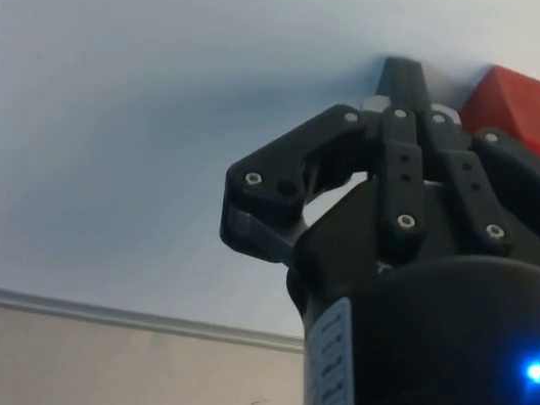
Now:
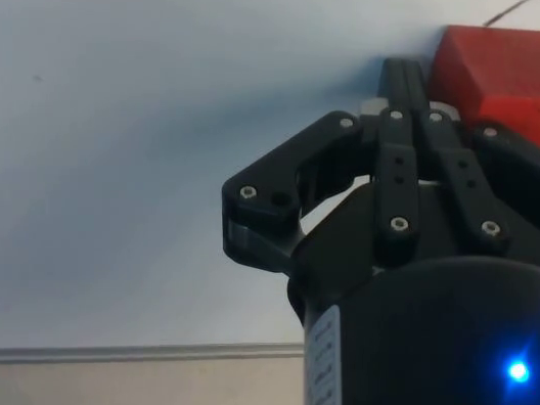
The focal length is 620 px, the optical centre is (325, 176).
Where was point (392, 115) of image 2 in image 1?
moved
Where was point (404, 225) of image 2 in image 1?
moved
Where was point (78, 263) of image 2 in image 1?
hidden
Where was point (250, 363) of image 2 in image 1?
hidden
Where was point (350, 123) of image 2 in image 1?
moved
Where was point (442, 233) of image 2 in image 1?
moved
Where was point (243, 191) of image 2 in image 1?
moved
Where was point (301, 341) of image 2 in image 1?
hidden
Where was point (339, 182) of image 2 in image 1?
moved
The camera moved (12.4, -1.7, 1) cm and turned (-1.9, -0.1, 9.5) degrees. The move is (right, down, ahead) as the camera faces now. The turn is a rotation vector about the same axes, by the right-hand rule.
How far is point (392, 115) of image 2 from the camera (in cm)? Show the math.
Match in image 1: it moved, so can't triangulate
Estimated depth: about 19.9 cm
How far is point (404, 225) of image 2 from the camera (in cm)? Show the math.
Match in image 1: it moved, so can't triangulate
Estimated depth: about 14.2 cm
